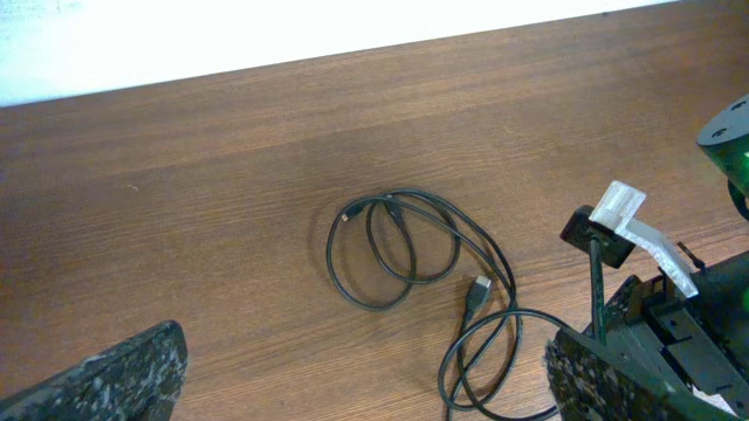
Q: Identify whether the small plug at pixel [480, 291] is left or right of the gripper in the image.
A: The small plug at pixel [480, 291]? right.
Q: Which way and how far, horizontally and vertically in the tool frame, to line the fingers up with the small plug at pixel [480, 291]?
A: It's 116 millimeters to the right and 193 millimeters down.
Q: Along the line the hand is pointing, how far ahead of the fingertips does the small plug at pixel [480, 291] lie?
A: About 268 millimeters.
